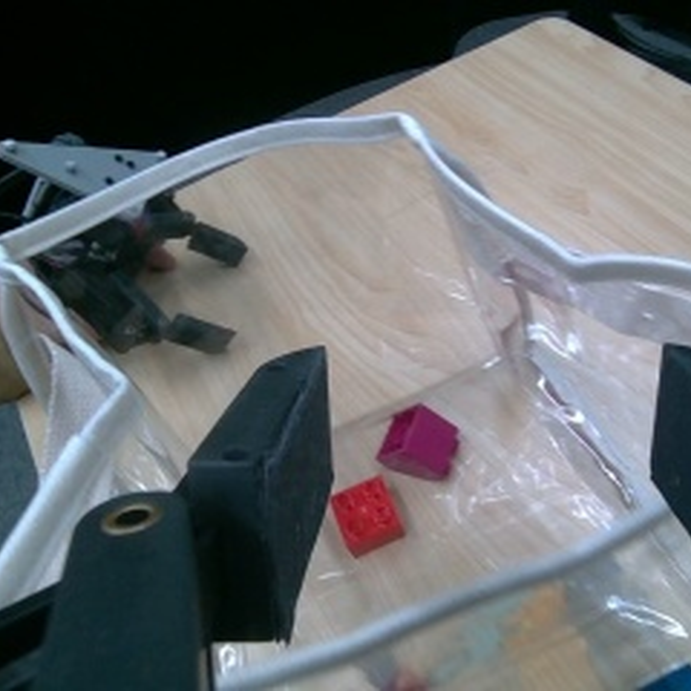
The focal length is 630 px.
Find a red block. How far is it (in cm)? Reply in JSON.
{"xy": [361, 505], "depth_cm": 33.6}
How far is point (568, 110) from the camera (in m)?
0.550
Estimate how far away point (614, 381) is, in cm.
38.6
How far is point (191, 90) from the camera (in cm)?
129.6
